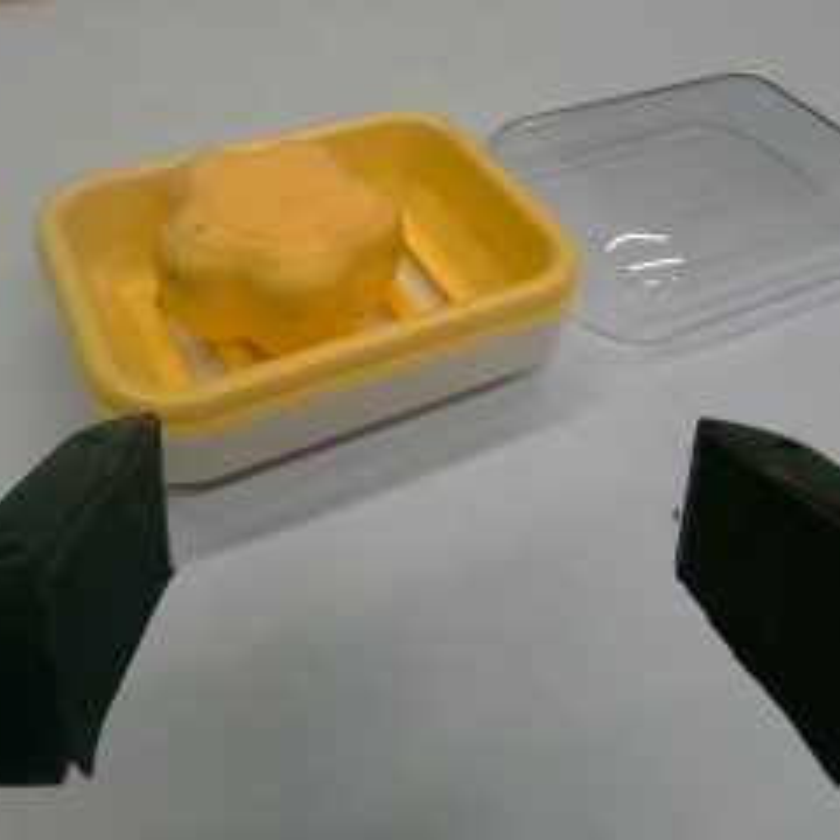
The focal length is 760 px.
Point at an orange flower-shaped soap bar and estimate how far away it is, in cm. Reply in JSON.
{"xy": [278, 243], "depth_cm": 18.0}
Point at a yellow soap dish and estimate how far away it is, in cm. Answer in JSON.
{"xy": [477, 229], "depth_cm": 22.7}
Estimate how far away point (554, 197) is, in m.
0.273
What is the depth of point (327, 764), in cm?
15.2
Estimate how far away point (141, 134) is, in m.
0.286
